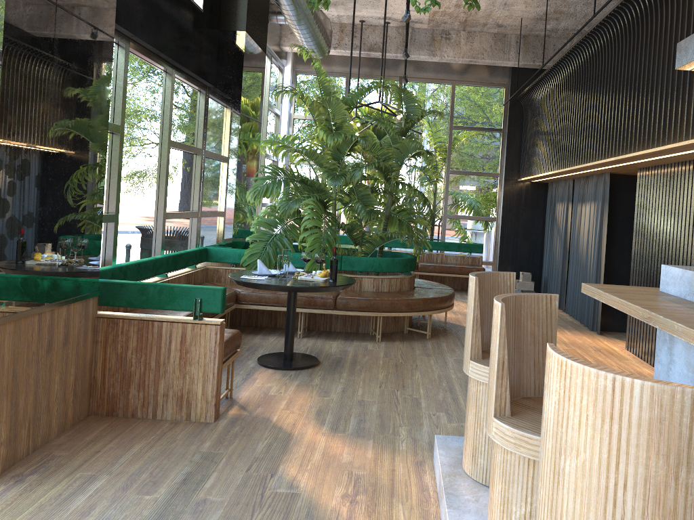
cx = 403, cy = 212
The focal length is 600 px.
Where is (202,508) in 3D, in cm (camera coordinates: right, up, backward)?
(-92, -135, -274)

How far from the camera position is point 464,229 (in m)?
11.0

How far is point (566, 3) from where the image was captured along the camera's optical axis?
848 cm

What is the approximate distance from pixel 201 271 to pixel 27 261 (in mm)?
3514

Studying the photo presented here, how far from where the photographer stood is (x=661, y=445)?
118 cm

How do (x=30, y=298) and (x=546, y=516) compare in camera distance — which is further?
(x=30, y=298)

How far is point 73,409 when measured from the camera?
11.7 ft

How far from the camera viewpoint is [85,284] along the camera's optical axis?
362cm

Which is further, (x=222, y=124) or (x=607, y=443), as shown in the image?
(x=222, y=124)

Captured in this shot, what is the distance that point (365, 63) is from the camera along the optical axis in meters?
10.9

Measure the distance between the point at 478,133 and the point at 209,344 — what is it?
8.02m

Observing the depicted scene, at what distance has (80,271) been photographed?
3.55m

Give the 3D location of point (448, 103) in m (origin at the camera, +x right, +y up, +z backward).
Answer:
(0.80, 1.99, -11.00)

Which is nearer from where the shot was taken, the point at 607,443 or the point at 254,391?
the point at 607,443

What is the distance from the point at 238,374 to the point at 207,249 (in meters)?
2.19

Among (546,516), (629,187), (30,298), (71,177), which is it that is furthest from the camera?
(629,187)

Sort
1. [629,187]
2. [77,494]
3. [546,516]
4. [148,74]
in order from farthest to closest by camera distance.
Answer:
1. [629,187]
2. [148,74]
3. [77,494]
4. [546,516]

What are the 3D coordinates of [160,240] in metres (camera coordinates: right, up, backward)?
(-2.32, -0.27, -5.71)

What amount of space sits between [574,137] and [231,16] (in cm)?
433

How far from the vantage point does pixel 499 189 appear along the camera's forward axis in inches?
431

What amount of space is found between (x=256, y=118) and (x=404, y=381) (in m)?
4.05

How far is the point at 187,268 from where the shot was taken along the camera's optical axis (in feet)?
20.8

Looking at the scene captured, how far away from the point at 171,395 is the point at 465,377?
245 cm
